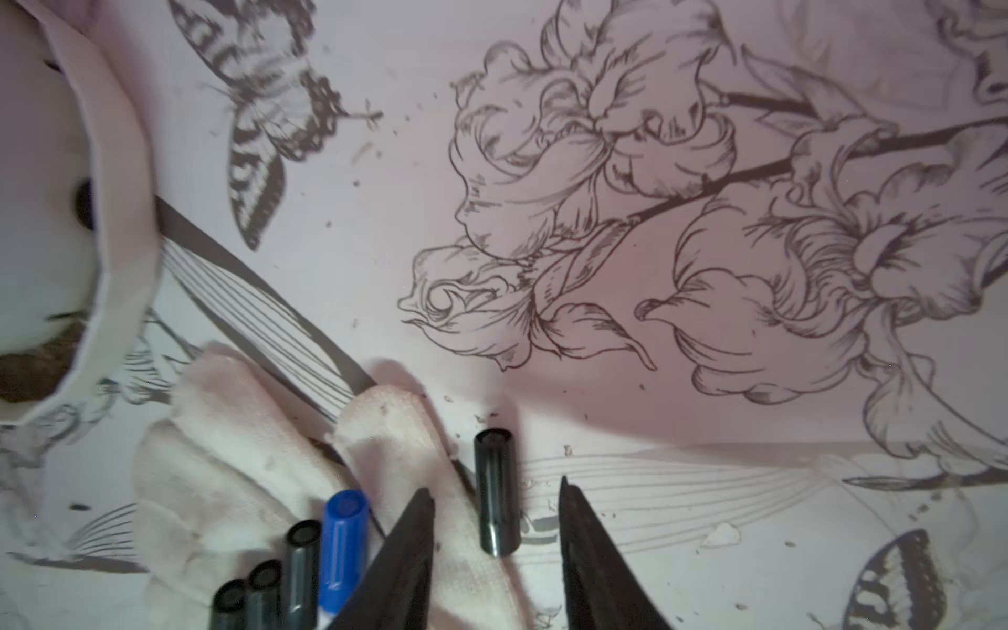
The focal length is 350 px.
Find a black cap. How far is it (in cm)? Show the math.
Pixel: (495, 440)
Edges: (478, 493), (519, 491)
Size in pixels = sqrt((519 - 478)**2 + (493 - 491)**2) = 41 px
Real size ~ 1.3 cm
Distance from the camera = focal length * real size / size in pixels = 350 * 1.3 / 41 = 11.1 cm
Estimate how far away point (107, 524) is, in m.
0.161
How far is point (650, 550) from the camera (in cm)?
11.6
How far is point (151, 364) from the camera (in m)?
0.146
